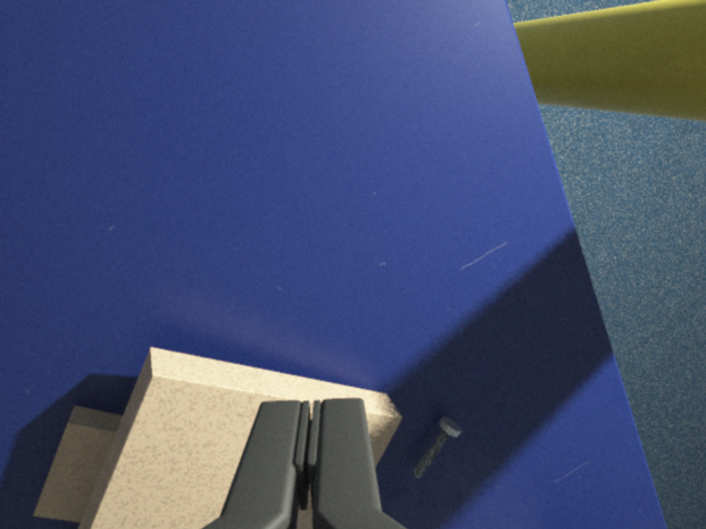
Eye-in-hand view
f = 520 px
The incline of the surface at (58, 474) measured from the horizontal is 0 degrees.
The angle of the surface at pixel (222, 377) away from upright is 0 degrees.
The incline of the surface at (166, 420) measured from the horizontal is 8 degrees.
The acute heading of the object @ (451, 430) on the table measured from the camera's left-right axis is 58 degrees.
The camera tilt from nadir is 25 degrees.
